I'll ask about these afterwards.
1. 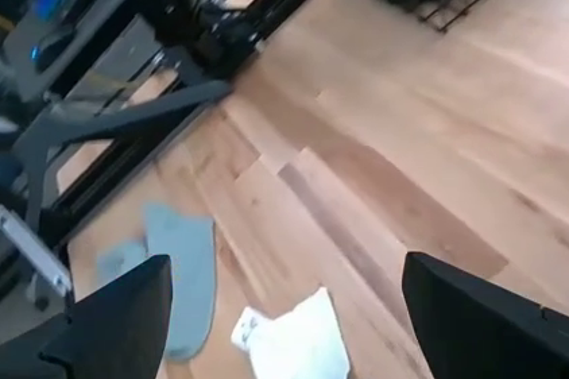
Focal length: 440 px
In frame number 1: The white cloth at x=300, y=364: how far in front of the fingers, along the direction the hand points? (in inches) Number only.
7.4
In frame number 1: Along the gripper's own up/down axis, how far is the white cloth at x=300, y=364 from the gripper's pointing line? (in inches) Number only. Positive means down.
7.7
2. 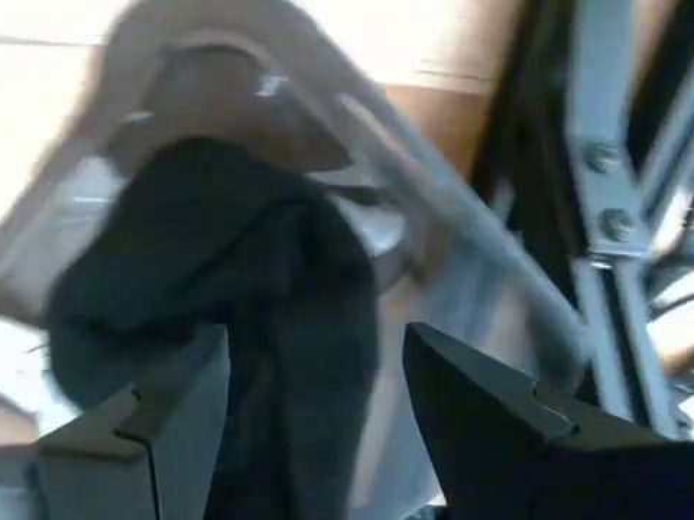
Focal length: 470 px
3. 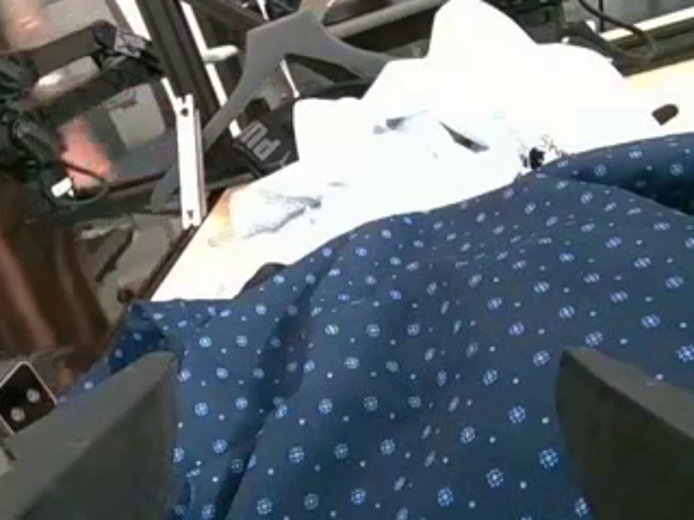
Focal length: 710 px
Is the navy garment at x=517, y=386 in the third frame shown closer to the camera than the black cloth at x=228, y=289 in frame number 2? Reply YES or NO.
NO
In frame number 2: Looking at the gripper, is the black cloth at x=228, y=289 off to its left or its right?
left
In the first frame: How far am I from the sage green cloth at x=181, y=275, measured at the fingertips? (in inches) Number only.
15.4
